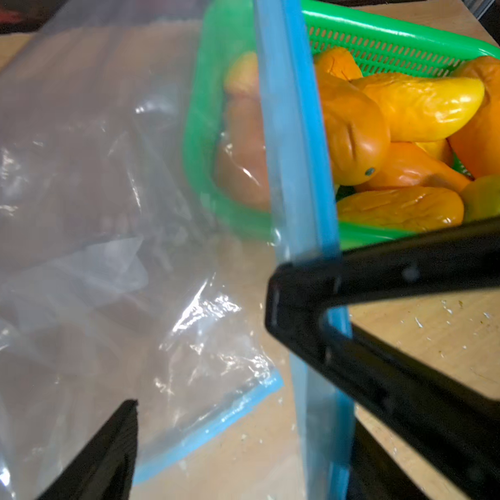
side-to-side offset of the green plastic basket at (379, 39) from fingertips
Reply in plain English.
Best guess: 17.5 cm right.

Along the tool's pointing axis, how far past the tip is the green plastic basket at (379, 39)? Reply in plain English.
About 32.6 cm along the axis.

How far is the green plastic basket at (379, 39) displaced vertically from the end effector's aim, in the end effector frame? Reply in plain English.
14.8 cm up.

